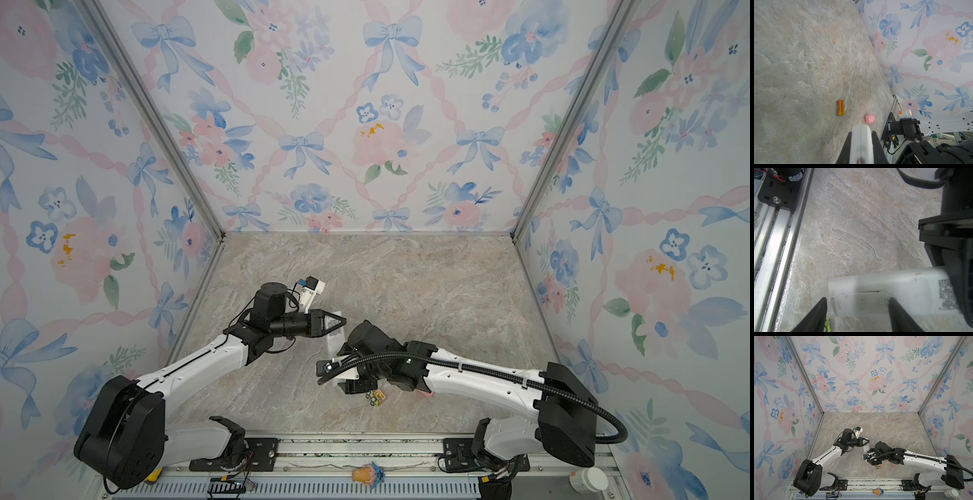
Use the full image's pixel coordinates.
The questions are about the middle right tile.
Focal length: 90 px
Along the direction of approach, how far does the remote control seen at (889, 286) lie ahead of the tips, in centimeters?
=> 1.0 centimeters
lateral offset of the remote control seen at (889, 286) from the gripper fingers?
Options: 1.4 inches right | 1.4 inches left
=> 1.4 inches right
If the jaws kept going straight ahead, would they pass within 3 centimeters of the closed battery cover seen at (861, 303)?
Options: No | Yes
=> Yes
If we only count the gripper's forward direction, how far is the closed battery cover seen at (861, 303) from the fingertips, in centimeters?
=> 0.6 centimeters
